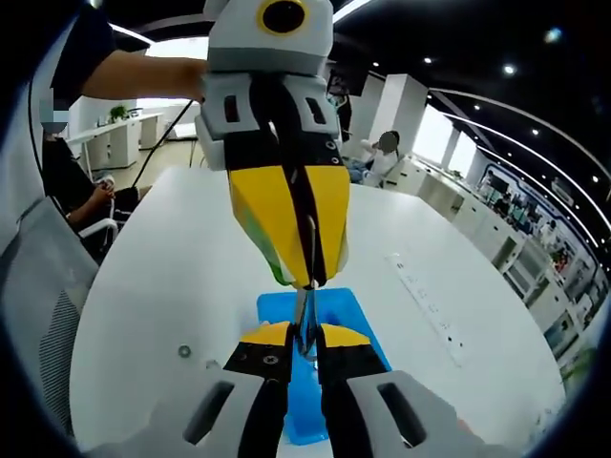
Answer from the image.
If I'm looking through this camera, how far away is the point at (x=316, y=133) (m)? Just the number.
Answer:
0.093
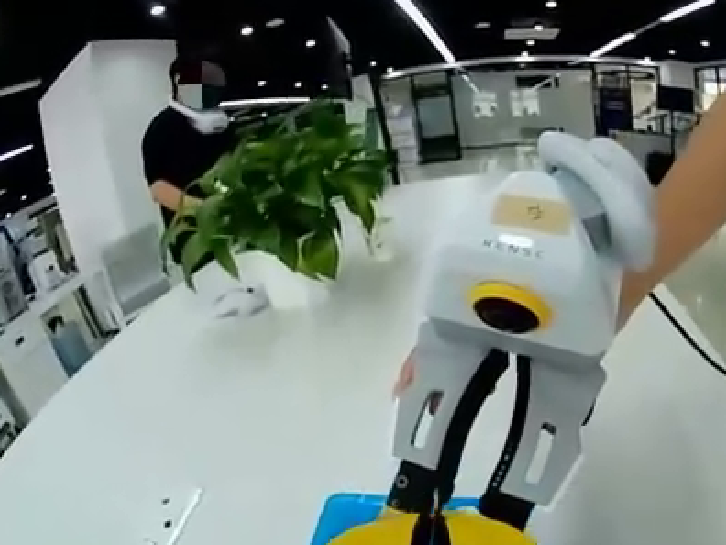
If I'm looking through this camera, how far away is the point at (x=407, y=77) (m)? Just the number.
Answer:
5.757
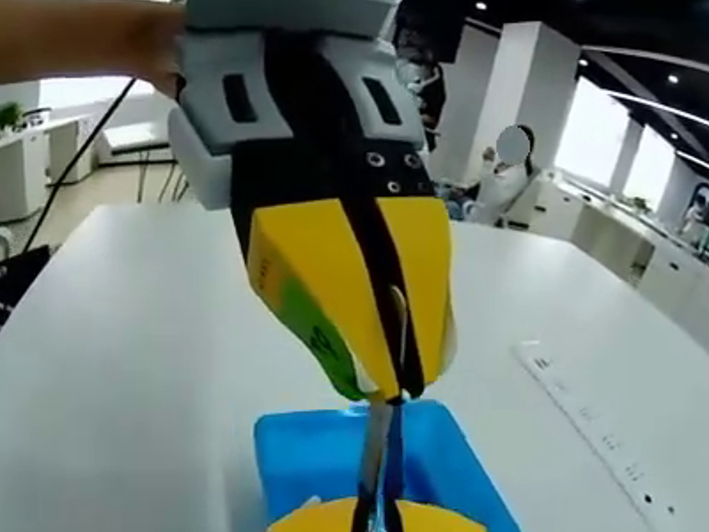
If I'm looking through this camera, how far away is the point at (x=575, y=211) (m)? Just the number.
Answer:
2.518
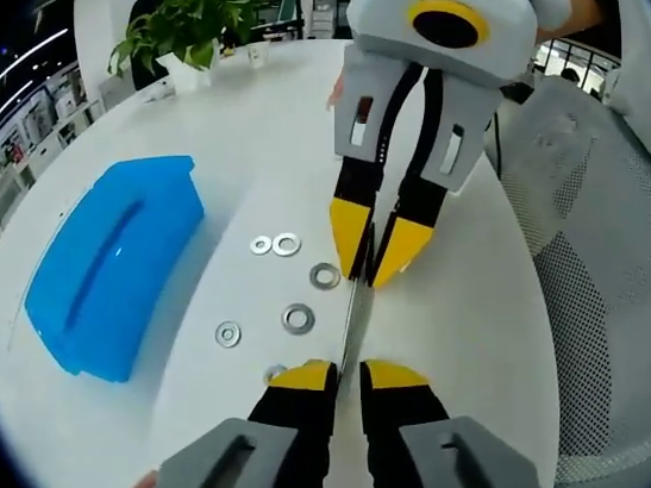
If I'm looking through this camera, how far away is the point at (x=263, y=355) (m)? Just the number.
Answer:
0.125
